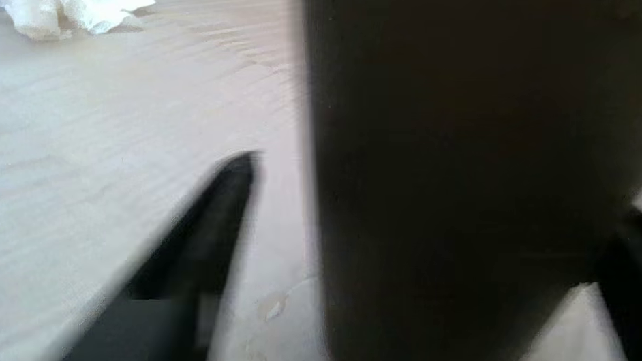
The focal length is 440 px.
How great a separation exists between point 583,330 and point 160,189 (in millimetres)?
184

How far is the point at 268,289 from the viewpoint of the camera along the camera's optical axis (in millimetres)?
175

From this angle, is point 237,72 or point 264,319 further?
point 237,72

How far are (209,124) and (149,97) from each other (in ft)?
0.157

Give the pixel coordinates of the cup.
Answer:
[477,157]

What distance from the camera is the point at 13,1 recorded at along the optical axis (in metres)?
0.306

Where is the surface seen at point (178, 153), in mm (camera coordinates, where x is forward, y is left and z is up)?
(226, 69, 13)

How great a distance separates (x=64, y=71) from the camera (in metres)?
0.292

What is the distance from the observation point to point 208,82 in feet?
0.951

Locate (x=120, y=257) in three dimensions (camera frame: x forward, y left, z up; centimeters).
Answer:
(17.2, 7.4, -2.8)

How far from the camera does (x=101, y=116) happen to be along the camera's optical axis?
0.251 m

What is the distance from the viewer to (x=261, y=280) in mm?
178

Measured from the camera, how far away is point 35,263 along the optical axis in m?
0.170

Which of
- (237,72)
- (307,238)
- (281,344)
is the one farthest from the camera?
(237,72)

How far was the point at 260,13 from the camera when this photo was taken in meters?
0.406

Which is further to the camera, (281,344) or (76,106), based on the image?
(76,106)

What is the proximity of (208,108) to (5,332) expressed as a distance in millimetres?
151
